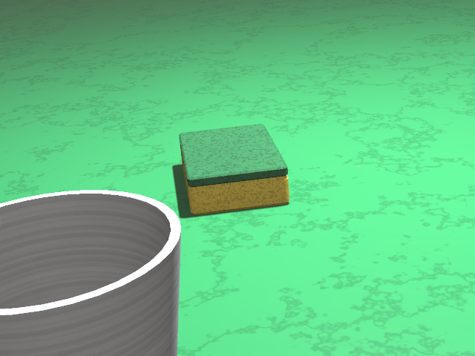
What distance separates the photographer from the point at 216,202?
0.444 meters

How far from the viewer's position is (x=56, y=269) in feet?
0.845

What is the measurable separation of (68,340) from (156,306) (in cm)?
2.6

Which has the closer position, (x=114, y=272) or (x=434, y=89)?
(x=114, y=272)

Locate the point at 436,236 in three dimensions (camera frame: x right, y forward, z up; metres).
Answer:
(0.104, 0.397, -0.030)

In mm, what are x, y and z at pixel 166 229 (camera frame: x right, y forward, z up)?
(-21, 230, -16)

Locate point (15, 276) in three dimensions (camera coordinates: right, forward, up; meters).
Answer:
(-0.074, 0.252, -0.033)

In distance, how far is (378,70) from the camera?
74.3cm

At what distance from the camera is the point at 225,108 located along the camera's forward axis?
25.89 inches

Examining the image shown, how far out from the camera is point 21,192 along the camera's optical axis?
0.506 m

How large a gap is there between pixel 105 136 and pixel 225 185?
197 mm

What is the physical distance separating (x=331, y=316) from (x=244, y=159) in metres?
0.150

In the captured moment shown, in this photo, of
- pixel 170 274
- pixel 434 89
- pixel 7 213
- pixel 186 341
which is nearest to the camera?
pixel 170 274

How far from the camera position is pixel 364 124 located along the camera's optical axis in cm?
58.5

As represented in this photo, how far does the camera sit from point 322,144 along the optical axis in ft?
1.801

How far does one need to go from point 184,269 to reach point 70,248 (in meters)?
0.133

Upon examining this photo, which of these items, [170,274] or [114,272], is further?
[114,272]

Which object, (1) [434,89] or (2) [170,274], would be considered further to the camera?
(1) [434,89]

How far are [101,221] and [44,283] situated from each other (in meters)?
0.030

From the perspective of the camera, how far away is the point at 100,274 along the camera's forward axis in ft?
0.846

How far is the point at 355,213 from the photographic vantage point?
431 millimetres

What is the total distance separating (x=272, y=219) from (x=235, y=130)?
103 millimetres

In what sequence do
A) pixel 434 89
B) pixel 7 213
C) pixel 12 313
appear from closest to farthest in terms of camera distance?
pixel 12 313 → pixel 7 213 → pixel 434 89
